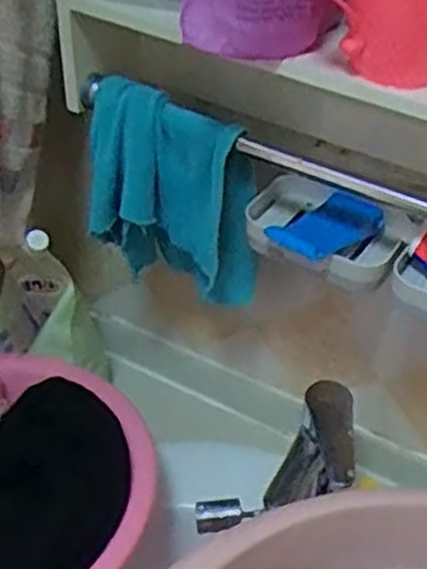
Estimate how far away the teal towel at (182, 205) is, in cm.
66.3
